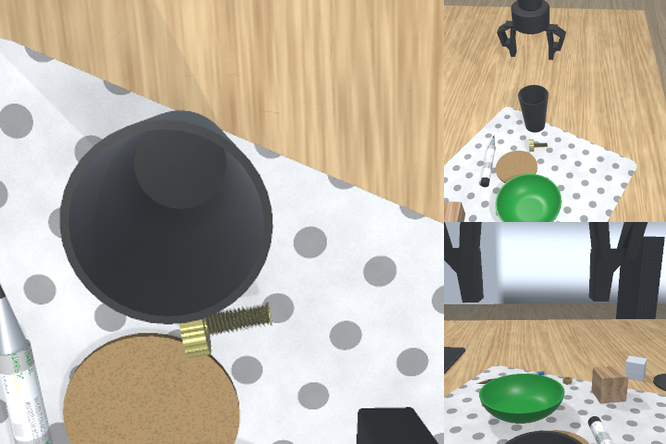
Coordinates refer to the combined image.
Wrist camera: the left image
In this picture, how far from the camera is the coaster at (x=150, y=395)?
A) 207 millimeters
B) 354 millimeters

B

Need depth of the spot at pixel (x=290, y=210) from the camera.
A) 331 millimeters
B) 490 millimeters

A

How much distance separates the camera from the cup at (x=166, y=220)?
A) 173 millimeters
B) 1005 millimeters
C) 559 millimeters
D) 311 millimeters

D

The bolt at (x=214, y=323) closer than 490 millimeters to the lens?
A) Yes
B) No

A

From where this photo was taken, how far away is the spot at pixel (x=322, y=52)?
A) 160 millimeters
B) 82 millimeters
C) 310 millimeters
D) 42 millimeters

C

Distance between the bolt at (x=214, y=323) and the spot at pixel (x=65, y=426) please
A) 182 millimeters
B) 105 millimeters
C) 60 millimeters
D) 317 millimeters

B

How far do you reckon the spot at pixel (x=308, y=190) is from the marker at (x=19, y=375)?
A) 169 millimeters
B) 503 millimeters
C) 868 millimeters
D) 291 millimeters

A

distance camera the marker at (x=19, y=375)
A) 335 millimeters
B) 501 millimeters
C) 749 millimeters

A

